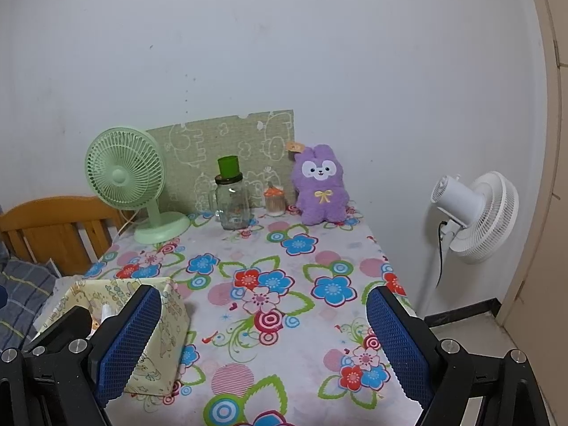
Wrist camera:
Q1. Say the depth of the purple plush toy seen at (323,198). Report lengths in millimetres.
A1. It's about 669 millimetres away.

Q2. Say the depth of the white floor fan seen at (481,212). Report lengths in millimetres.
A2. It's about 587 millimetres away.

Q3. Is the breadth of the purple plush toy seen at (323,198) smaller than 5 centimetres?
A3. No.

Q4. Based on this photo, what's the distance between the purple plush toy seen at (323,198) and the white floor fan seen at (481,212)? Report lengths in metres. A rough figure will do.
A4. Looks like 0.47 metres.

